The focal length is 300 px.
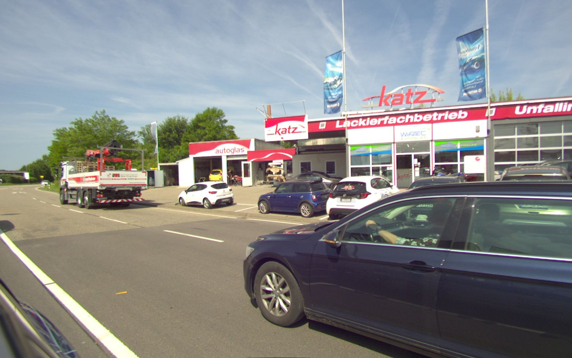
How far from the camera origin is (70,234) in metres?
8.85

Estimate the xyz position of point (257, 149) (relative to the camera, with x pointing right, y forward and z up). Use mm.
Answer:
(-2554, 31999, 2950)

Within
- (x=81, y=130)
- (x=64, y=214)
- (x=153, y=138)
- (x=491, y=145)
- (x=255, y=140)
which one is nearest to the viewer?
(x=64, y=214)

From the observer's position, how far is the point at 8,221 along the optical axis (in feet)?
39.5

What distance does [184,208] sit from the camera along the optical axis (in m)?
16.2

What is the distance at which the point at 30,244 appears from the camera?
7.27 m

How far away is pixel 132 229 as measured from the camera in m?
9.92

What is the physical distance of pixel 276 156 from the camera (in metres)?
28.5

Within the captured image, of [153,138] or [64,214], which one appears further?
[153,138]

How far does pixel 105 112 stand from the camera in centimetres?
4951

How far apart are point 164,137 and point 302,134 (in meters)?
31.6

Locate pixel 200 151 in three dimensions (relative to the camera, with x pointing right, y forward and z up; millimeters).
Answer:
(-8993, 33039, 2901)

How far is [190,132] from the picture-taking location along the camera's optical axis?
45920 millimetres

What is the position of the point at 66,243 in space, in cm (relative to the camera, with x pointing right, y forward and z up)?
(-531, 736, -158)

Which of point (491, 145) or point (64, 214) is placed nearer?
point (64, 214)

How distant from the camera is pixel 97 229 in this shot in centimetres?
958

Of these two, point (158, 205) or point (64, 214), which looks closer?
point (64, 214)

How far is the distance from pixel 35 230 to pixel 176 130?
3781cm

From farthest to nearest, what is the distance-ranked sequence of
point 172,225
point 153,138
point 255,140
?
point 153,138 > point 255,140 > point 172,225

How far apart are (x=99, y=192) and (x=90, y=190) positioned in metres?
2.12

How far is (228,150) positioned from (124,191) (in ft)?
55.8

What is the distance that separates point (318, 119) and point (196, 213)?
30.8ft

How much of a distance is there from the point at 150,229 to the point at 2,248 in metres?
3.60
